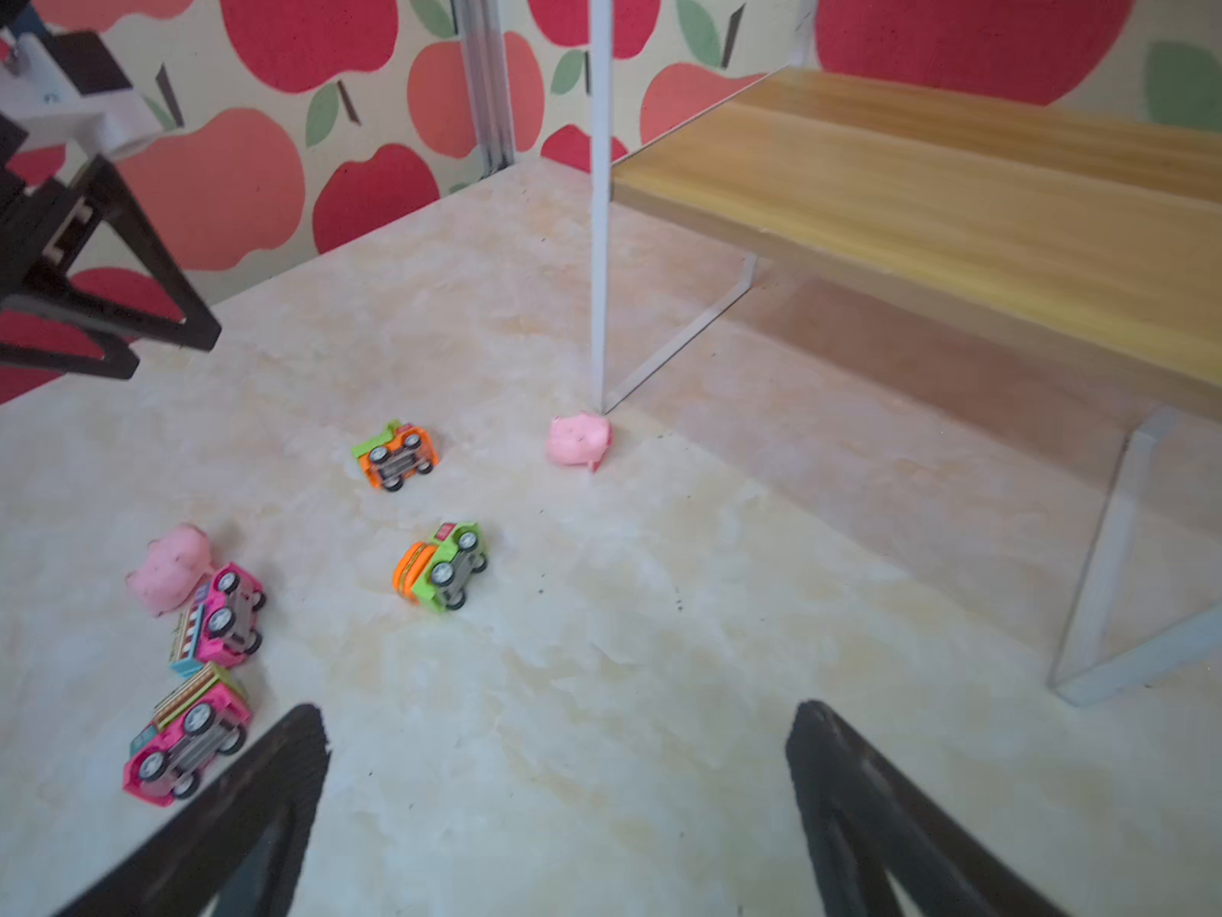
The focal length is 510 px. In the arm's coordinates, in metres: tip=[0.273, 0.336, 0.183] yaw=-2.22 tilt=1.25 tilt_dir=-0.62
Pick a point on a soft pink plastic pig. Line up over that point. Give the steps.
Soft pink plastic pig: pixel (577, 444)
Where the gripper would land: (582, 868)
Error right in the picture ≈ 0.007 m
Error up in the picture ≈ 0.199 m
Picture right, in the arm's axes = (cos(yaw), sin(yaw)) = (cos(-2.22), sin(-2.22)) = (-0.605, -0.797)
Picture up, in the arm's axes = (-sin(yaw), cos(yaw)) = (0.797, -0.605)
Move = error right × picture right + error up × picture up = 0.007 × (-0.605, -0.797) + 0.199 × (0.797, -0.605) = (0.154, -0.126) m
Goal = tip + move = (0.273, 0.336) + (0.154, -0.126) = (0.427, 0.210) m
Distance to move = √(0.154² + (-0.126)²) = 0.199 m
Already lined up (within 0.02 m)? 0.199 ≥ 0.02, so no
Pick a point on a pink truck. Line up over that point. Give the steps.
Pink truck: pixel (201, 717)
Where the gripper would land: (582, 868)
Error right in the picture ≈ -0.172 m
Error up in the picture ≈ 0.050 m
Picture right, in the arm's axes = (cos(yaw), sin(yaw)) = (cos(-2.22), sin(-2.22)) = (-0.605, -0.797)
Picture up, in the arm's axes = (-sin(yaw), cos(yaw)) = (0.797, -0.605)
Move = error right × picture right + error up × picture up = -0.172 × (-0.605, -0.797) + 0.050 × (0.797, -0.605) = (0.144, 0.107) m
Goal = tip + move = (0.273, 0.336) + (0.144, 0.107) = (0.417, 0.443) m
Distance to move = √(0.144² + 0.107²) = 0.179 m
Already lined up (within 0.02 m)? 0.179 ≥ 0.02, so no
